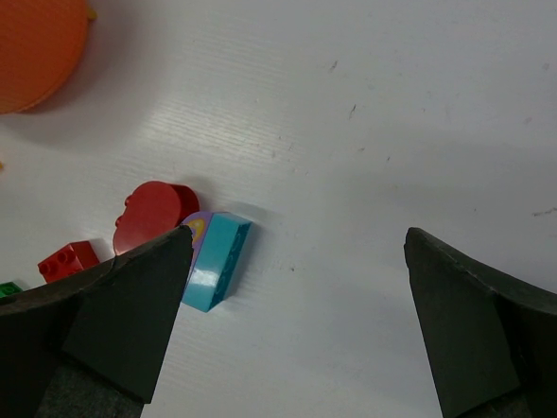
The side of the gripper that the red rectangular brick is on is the left.
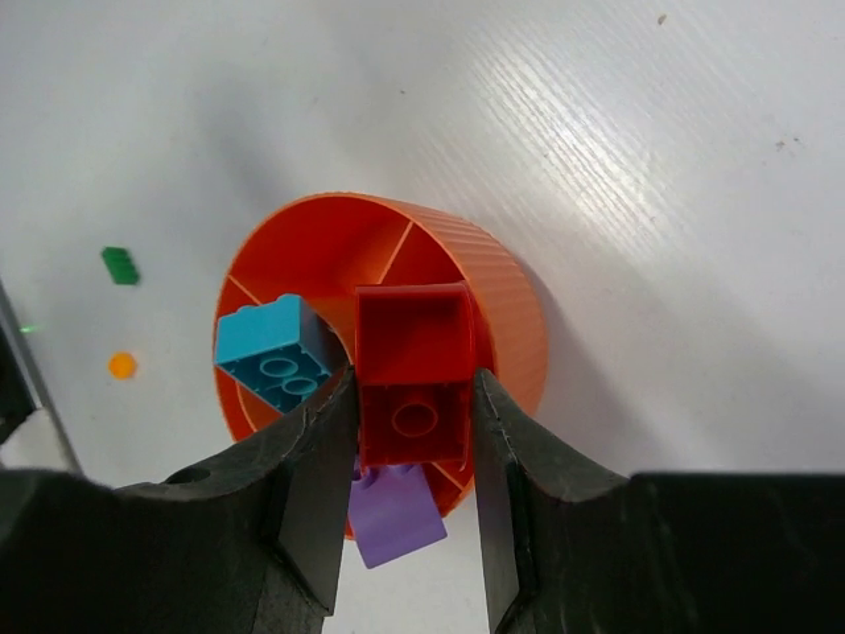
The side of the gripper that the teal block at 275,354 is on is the left.
